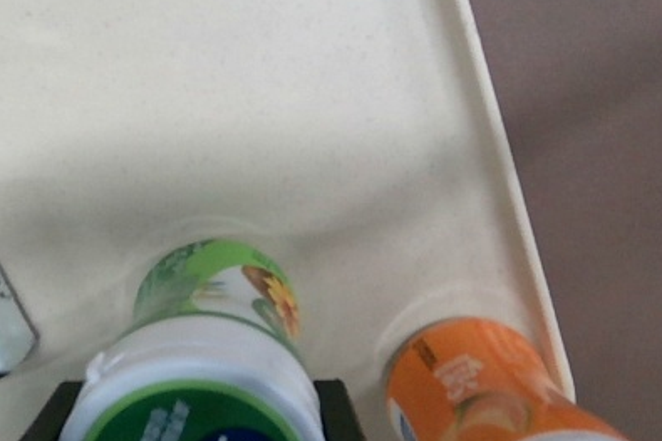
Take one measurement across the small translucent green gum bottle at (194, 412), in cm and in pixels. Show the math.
Actual size ≈ 4.7 cm
Opposite edges: (71, 412), (319, 412)
Size in pixels = 319 - 71 = 248 px
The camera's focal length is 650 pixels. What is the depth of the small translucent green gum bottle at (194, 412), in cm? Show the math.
Depth = focal length * actual size / size in pixels = 650 * 4.7 / 248 = 12.3 cm
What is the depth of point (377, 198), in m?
0.20
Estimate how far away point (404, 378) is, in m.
0.20
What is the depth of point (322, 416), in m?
0.12
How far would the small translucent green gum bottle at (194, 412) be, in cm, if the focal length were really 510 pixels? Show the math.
Depth = focal length * actual size / size in pixels = 510 * 4.7 / 248 = 9.7 cm
